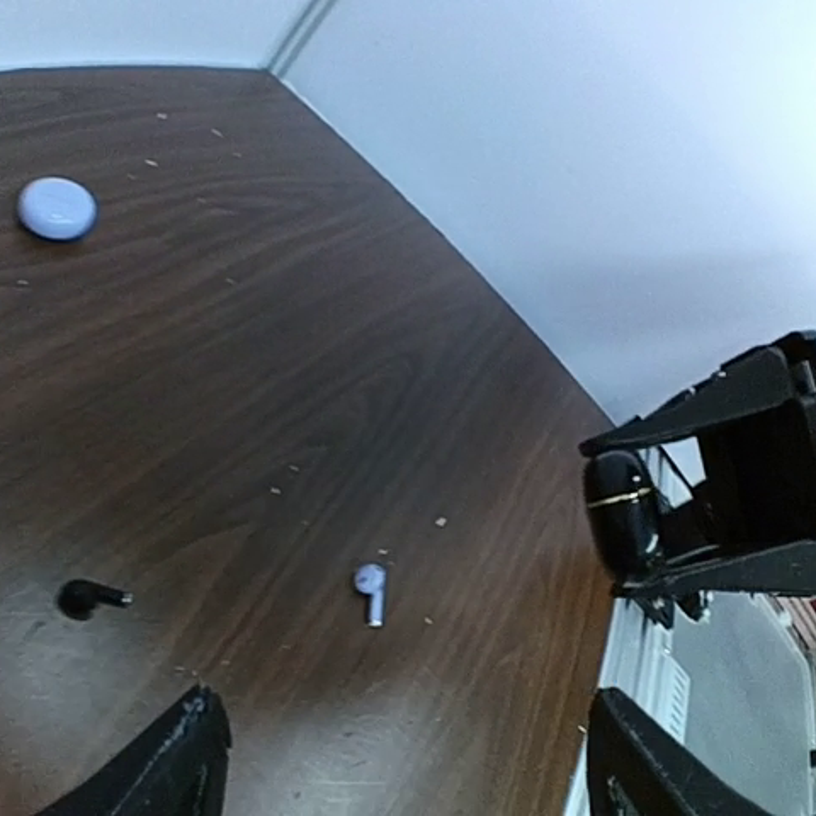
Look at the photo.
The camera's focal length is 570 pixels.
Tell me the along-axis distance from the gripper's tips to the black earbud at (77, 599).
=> 0.096m
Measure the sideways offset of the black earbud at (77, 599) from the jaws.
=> left: 0.140m
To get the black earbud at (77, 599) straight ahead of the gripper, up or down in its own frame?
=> down
